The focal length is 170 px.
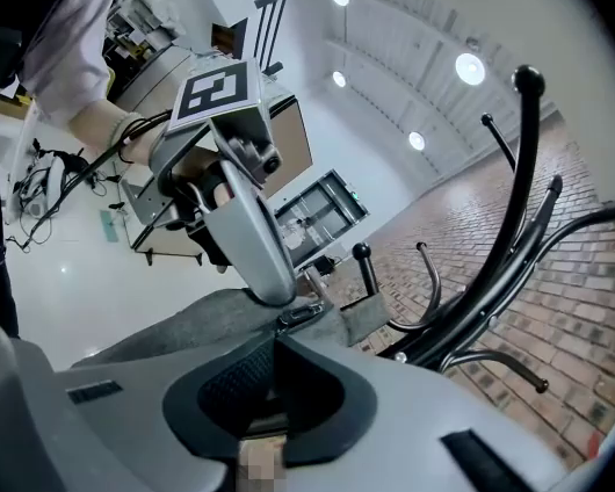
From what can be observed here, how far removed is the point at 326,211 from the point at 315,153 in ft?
6.12

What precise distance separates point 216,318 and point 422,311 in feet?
3.53

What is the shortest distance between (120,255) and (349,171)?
18.265 ft

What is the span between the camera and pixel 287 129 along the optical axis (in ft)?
3.86

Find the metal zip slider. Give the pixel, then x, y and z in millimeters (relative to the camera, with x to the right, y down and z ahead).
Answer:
(301, 315), at (-4, 53, 129)

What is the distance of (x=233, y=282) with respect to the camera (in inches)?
93.47

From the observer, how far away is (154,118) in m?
0.11

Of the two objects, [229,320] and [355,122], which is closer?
[229,320]

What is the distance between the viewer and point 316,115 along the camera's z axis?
509.6 centimetres

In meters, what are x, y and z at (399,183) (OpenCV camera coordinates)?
(2.818, -1.849, 4.971)

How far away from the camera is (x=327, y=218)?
537.6 cm

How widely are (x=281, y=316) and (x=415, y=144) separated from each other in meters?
6.42

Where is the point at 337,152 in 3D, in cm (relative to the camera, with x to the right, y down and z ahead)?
(97.9, -289.4, 513.9)

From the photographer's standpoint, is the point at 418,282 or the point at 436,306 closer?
the point at 436,306

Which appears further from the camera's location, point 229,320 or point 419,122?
point 419,122

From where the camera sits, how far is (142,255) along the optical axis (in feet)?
3.79

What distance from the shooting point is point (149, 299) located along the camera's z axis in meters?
1.01

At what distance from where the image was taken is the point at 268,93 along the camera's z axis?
95.1 cm
